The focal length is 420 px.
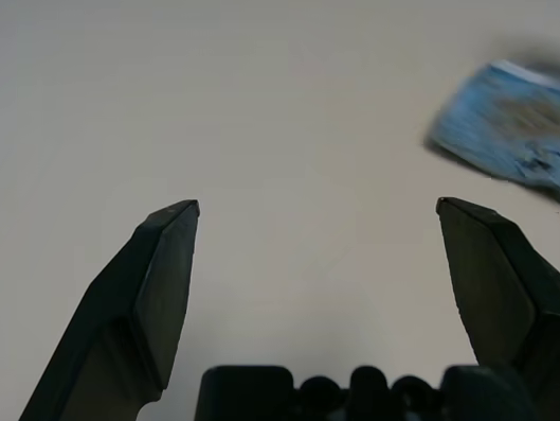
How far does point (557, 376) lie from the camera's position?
7.7cm

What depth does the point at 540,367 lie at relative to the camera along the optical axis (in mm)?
80

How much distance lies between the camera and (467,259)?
0.351ft

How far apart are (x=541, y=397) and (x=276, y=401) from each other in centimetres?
5.6

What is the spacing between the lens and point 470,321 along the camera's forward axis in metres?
0.10

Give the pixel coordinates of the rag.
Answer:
(531, 147)

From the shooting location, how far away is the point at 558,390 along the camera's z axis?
76 millimetres

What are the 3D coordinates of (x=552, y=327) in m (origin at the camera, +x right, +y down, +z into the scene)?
(0.050, 0.021, 0.075)

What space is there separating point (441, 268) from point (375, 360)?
76 millimetres

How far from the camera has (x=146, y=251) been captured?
9.4cm

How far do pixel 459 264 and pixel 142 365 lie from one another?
8.2 cm

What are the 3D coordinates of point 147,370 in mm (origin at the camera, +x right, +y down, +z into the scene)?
(-27, 33, 87)

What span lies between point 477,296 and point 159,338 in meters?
0.07

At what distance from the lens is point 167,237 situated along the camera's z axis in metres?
0.10

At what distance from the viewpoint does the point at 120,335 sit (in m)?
0.08
